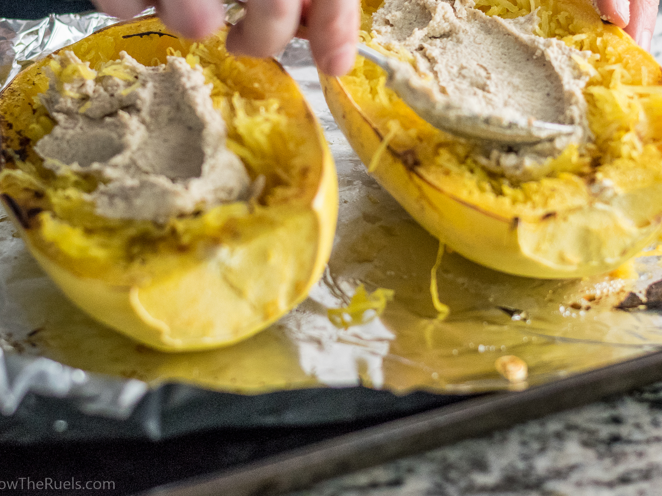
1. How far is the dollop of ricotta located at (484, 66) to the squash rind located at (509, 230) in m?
0.084
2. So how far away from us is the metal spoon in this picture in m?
0.454
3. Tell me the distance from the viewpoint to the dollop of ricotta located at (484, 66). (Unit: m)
0.496
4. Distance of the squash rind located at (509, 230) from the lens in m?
0.440
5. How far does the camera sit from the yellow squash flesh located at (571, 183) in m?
0.456
